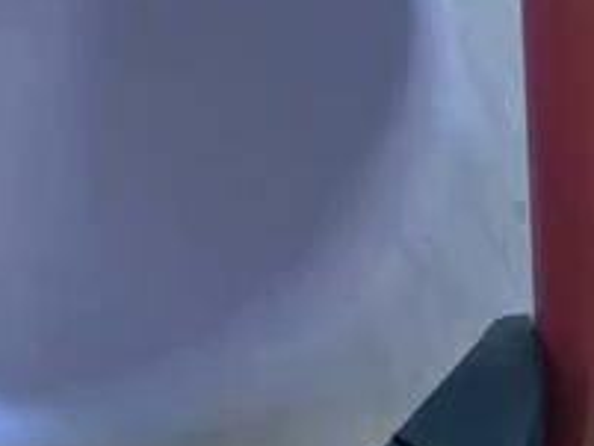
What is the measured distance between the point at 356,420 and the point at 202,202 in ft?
0.219

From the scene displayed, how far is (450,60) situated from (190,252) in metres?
0.089

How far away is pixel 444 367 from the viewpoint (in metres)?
0.239

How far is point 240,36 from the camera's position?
0.237 meters

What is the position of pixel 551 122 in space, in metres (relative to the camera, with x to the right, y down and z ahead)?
(0.021, -0.008, 0.078)

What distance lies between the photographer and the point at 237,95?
24.3 centimetres

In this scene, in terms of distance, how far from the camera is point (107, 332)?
0.245 m

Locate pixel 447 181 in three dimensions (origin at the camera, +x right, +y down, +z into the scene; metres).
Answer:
(0.041, -0.011, 0.256)

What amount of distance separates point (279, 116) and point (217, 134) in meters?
0.020

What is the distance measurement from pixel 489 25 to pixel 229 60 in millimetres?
78

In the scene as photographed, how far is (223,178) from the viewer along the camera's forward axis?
247 millimetres

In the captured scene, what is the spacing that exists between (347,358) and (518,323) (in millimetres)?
148

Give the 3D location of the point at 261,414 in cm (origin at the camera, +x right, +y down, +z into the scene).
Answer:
(-0.7, 4.8, 24.7)

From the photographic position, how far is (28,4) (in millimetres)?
262

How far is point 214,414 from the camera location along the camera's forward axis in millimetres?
250

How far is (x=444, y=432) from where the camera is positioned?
75mm

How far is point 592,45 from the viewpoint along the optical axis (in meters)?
0.072
